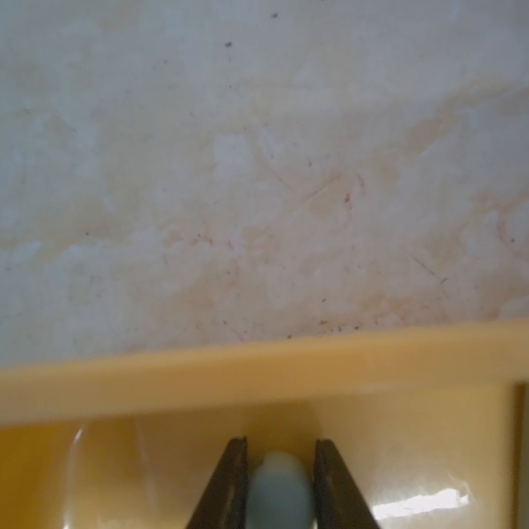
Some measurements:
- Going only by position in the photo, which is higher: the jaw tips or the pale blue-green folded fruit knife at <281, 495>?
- the jaw tips
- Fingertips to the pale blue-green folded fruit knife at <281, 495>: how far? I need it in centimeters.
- approx 1.7 centimeters
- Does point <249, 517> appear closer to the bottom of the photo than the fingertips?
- yes
